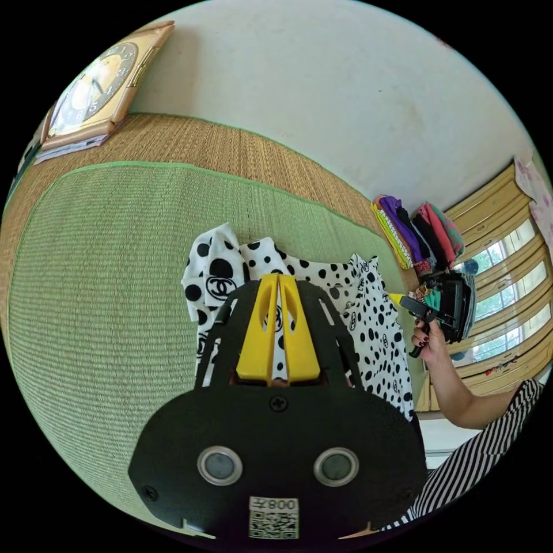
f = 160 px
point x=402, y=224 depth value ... 61 centimetres
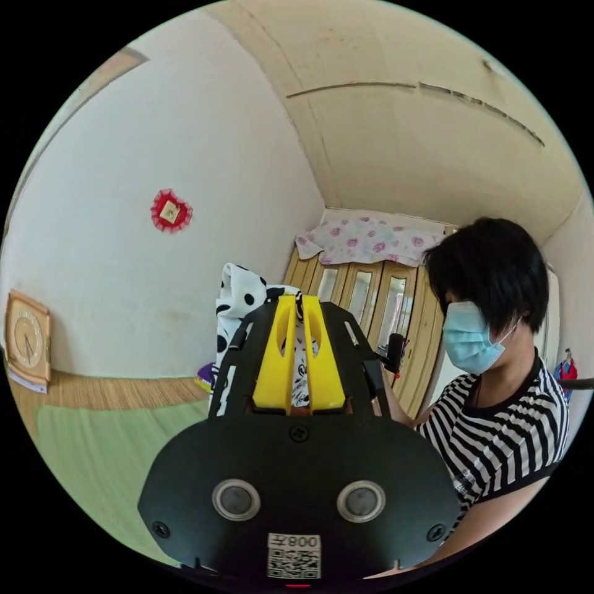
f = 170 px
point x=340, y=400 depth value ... 6 centimetres
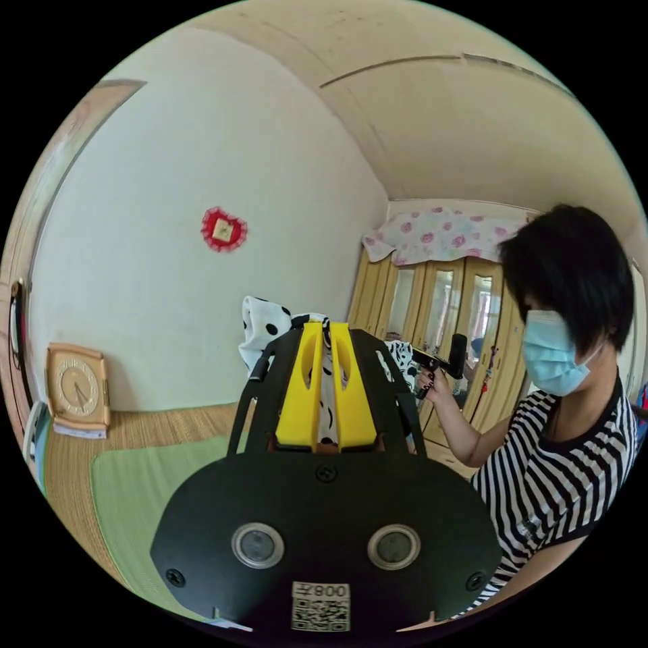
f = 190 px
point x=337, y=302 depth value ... 183 centimetres
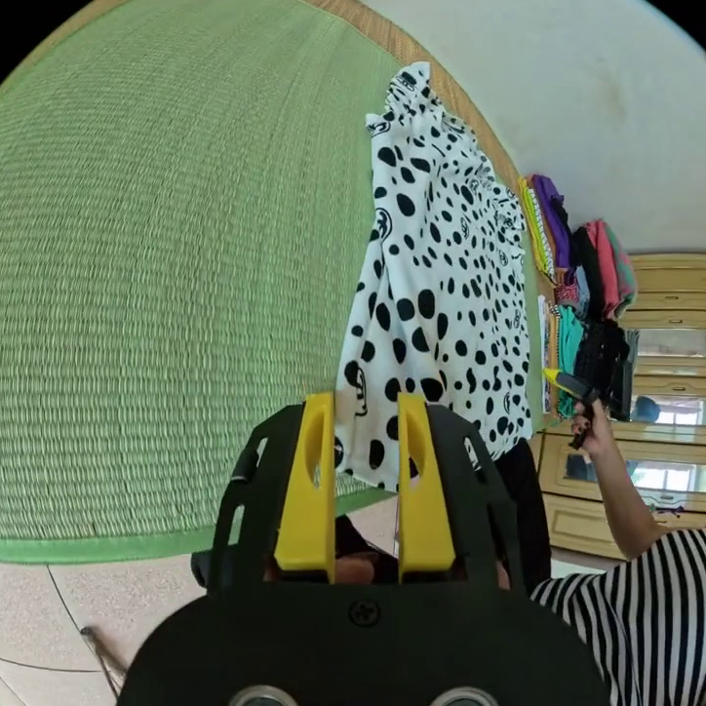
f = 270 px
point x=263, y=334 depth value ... 18 centimetres
